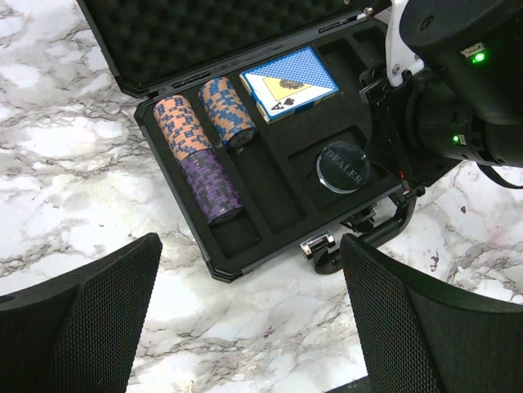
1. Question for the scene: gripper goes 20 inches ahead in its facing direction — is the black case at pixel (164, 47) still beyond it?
no
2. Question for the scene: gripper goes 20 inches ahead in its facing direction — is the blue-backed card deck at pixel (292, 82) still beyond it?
no
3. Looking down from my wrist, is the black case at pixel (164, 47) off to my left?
yes
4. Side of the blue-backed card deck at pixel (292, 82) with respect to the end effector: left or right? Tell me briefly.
Relative to the gripper, the blue-backed card deck at pixel (292, 82) is on the right.
